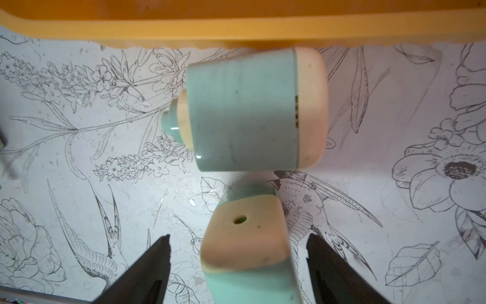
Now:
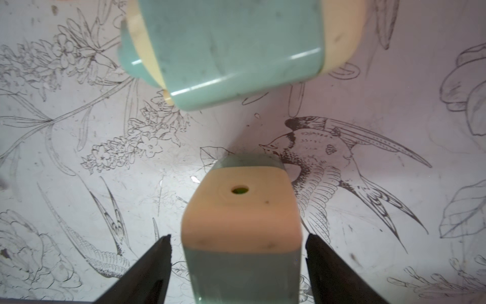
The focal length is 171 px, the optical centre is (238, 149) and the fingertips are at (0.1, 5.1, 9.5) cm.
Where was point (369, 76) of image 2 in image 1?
[342, 149]
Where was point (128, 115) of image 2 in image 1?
[145, 139]
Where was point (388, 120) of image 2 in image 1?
[353, 184]
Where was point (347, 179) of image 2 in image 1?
[318, 224]
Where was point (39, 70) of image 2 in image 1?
[76, 88]
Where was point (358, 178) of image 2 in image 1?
[326, 225]
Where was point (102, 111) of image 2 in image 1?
[123, 131]
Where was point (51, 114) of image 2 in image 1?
[77, 124]
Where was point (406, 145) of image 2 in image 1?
[365, 206]
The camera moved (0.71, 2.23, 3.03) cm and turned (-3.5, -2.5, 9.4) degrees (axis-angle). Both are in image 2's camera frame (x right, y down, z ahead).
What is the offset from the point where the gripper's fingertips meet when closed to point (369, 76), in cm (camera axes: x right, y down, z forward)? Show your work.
Same point in image 1: (342, 149)
Lens distortion: small, but non-square pixels can throw off triangulation
Depth ≈ 11.7 cm
Right of the camera ≈ 9.0 cm
Down from the camera ≈ -4.7 cm
Offset = (right, down, depth) - fingertips = (9.0, -4.7, 11.7) - (0.1, 5.1, 9.5) = (8.9, -9.8, 2.2) cm
Between the fingers? no
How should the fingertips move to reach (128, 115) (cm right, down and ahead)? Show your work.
Same point in image 1: (145, 139)
Lens distortion: small
With the camera's turn undone = (145, 139) rotated by (3.5, 2.5, -9.4) degrees = (153, 143)
Disparity in y = 143 - 115 = 28 px
Pixels from centre = 143 - 149 = -6 px
Depth = (focal length * move down - pixels from centre * move ahead) / disparity = (171 * 2.23 - (-6) * 3.03) / 28 = (381.33 - (-18.18)) / 28 = 399.51 / 28 = 14.3 cm
Right of the camera ≈ -9.3 cm
Down from the camera ≈ -2.6 cm
Offset = (right, down, depth) - fingertips = (-9.3, -2.6, 14.3) - (0.1, 5.1, 9.5) = (-9.4, -7.7, 4.8) cm
Between the fingers? no
